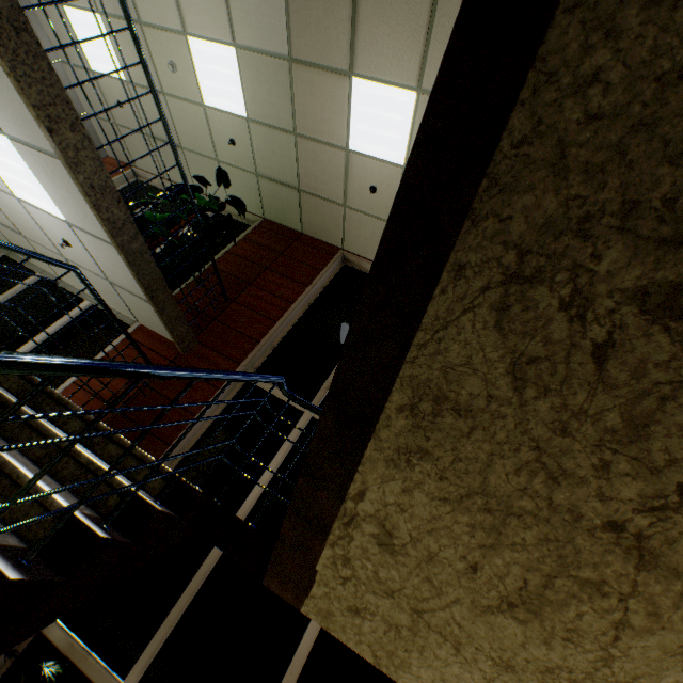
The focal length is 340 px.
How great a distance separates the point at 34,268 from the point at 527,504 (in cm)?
860

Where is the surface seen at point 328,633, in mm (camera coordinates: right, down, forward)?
(-145, 3175, 3715)

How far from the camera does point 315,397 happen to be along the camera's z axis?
5.27 m

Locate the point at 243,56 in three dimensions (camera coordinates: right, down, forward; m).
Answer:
(-1.50, -4.38, 5.24)

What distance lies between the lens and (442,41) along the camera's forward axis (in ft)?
13.0

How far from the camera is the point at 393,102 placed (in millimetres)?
4680

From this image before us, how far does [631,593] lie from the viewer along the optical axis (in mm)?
1119

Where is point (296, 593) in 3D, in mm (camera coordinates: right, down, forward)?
(-240, 1334, 1806)

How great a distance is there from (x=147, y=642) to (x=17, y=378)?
10.3 ft

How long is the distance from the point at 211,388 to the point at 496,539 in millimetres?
4656

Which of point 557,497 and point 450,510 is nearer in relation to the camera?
point 557,497

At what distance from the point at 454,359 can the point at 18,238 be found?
7683 mm

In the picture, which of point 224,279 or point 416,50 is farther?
point 224,279

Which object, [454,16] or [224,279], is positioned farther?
[224,279]

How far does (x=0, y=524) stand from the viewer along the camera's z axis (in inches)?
56.9

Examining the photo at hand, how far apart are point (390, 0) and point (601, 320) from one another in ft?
16.1

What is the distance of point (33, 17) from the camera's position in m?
6.69

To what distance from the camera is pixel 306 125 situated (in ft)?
18.2

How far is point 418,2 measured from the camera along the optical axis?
3824 mm

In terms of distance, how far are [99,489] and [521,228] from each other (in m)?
2.30

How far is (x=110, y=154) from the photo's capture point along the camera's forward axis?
347 inches

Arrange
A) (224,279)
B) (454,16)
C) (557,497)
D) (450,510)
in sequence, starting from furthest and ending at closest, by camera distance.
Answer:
(224,279)
(454,16)
(450,510)
(557,497)

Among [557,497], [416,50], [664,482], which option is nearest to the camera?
[664,482]
